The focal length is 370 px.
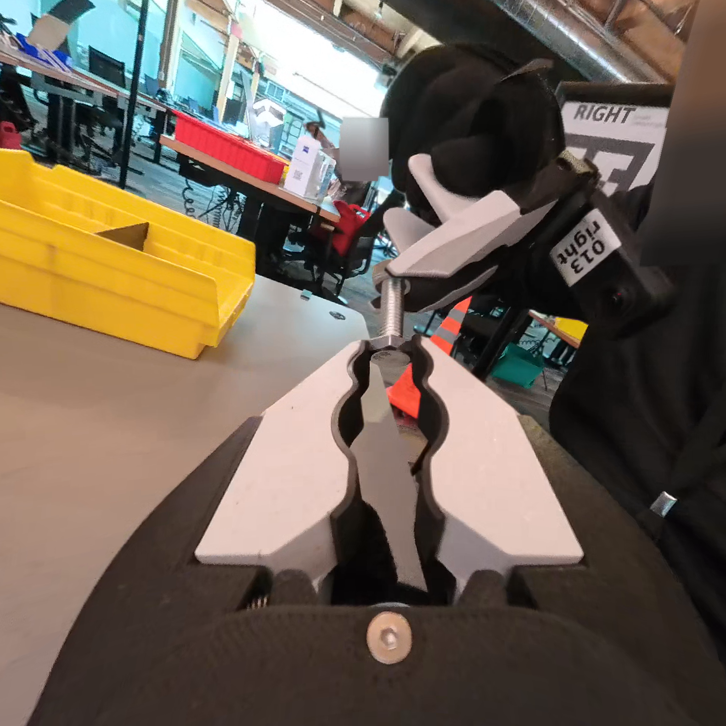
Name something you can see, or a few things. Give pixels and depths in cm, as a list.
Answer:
- silver threaded bolt [391,307]: 14.3 cm
- yellow plastic bin [94,245]: 36.1 cm
- grey table [70,417]: 30.1 cm
- orange cone [447,327]: 196.1 cm

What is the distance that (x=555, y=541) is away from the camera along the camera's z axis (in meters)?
0.061

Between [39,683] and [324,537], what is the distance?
0.659ft

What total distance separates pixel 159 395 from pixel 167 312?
89mm

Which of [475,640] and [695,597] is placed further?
[695,597]

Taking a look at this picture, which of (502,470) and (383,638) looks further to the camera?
(502,470)

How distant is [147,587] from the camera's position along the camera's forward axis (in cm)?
6.0

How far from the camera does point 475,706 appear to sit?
0.132ft

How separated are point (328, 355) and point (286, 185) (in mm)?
1540

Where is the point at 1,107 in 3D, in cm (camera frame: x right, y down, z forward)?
(-244.5, -172.8, 282.4)

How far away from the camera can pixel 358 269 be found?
2892mm

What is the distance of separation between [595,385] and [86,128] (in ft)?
16.806

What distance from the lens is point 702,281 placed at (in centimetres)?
26.0

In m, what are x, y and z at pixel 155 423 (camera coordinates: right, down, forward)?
(-0.175, 0.053, 0.328)

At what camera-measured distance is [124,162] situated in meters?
3.342

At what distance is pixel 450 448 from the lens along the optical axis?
0.082 metres

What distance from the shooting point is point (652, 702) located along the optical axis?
39 mm

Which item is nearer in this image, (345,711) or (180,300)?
(345,711)
